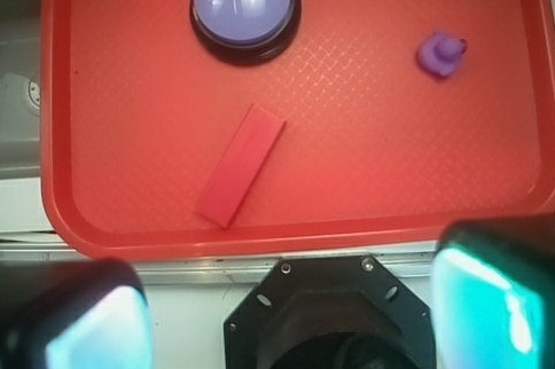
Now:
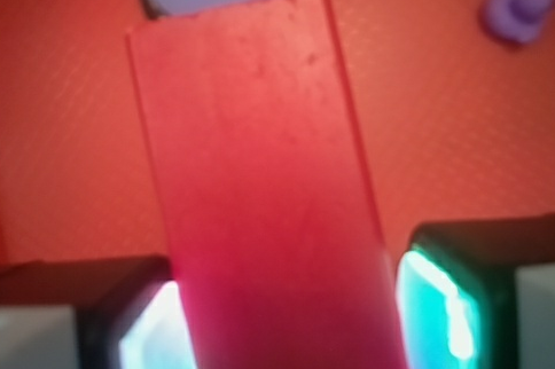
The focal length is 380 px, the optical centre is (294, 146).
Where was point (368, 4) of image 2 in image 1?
[341, 37]
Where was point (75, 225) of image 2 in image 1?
[120, 159]
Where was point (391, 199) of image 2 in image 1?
[340, 171]
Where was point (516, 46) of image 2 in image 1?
[440, 78]
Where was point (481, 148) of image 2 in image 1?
[408, 144]
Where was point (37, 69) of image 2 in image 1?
[112, 52]
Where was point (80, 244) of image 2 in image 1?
[121, 173]
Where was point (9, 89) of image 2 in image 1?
[91, 63]
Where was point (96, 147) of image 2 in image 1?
[144, 108]
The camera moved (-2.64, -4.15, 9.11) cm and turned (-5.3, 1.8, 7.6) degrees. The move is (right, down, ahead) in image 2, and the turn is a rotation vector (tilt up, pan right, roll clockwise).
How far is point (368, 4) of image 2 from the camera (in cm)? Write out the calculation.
Match in image 1: (341, 37)
Lens distortion: small
With the camera's turn undone = (341, 37) rotated by (5.3, -1.8, -7.6) degrees = (313, -6)
Parallax in x = 313 - 368 = -55 px
Pixels from centre = 313 - 294 = 19 px
Depth = (focal length * move right - pixels from centre * move ahead) / parallax = (380 * (-2.64) - 19 * 9.11) / (-55) = (-1003.2 - 173.09) / (-55) = -1176.29 / (-55) = 21.4 cm
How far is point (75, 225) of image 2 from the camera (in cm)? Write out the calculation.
Match in image 1: (120, 159)
Lens distortion: too large to triangulate
Depth ~ 20.3 cm
